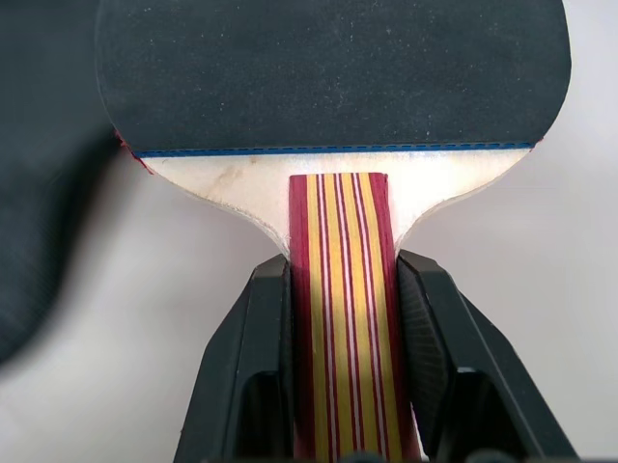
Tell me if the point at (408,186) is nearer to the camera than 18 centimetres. Yes
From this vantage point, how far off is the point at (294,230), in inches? 3.6
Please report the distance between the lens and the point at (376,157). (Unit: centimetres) 10.1
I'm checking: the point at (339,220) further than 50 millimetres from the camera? Yes
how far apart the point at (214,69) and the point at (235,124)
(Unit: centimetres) 1.6
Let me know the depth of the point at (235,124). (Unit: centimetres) 10.0
